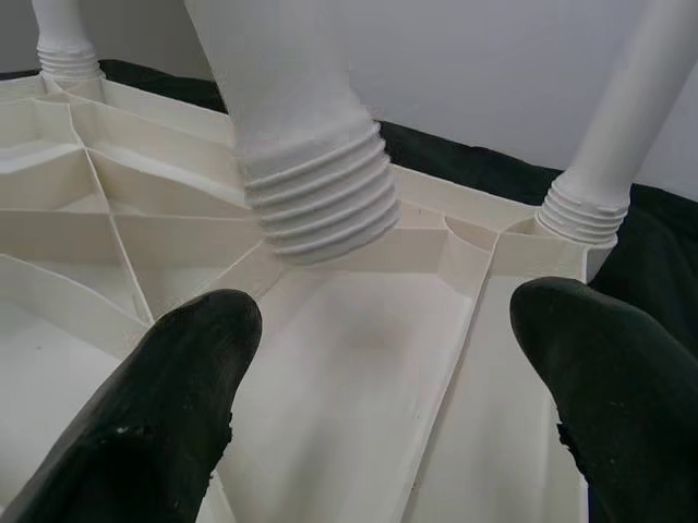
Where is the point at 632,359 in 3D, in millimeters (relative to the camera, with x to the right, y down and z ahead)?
(43, 15, 65)

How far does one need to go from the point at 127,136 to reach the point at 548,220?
349 mm

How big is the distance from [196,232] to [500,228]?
7.54 inches

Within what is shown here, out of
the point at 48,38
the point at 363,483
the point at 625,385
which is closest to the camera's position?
the point at 625,385

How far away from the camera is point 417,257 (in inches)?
10.40

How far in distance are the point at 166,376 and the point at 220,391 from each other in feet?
0.047

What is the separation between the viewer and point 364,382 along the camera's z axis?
19.2 cm

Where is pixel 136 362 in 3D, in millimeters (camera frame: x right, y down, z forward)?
(-32, 16, 67)

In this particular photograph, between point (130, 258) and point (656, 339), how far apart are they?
0.251 metres

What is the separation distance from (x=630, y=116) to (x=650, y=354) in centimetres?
22.6

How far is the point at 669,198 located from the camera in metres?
0.432

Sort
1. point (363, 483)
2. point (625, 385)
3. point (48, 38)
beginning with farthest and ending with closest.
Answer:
point (48, 38)
point (363, 483)
point (625, 385)

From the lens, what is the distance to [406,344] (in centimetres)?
21.5

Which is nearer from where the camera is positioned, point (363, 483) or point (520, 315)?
point (520, 315)

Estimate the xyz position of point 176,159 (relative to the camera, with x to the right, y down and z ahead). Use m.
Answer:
(-0.146, -0.082, 0.371)

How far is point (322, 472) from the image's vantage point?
159 millimetres

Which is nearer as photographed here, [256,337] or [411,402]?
[256,337]

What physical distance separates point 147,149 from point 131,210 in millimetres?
99

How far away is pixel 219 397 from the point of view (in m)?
0.076

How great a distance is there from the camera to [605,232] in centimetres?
26.5

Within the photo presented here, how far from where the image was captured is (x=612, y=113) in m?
0.242

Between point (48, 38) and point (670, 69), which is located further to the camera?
point (48, 38)

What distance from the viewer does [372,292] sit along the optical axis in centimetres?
25.3
